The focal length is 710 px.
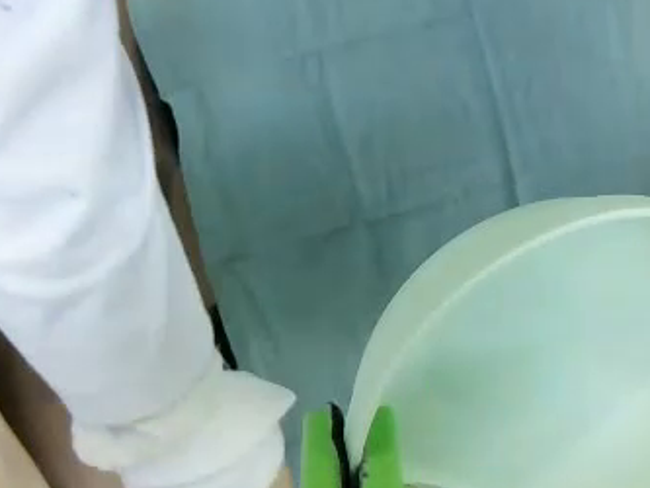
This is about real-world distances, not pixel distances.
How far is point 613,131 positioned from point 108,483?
0.42 m

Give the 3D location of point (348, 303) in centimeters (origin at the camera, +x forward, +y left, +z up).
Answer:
(43.0, -1.4, -3.6)

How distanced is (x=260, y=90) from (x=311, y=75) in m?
0.03

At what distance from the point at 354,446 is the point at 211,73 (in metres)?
0.30

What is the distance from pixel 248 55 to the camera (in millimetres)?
398

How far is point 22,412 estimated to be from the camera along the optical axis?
0.42m

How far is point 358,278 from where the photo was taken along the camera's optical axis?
0.43m

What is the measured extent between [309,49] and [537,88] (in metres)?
0.15

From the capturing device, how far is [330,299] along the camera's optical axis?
0.43 m

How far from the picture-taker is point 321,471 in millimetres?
127

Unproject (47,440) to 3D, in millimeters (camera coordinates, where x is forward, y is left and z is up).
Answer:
(426, 179, -130)

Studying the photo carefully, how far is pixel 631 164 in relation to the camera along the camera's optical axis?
457 mm

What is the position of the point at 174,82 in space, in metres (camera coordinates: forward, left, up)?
(0.389, 0.085, 0.091)

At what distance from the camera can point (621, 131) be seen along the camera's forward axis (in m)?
0.46

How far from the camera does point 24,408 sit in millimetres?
418

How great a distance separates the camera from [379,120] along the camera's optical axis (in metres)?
0.42
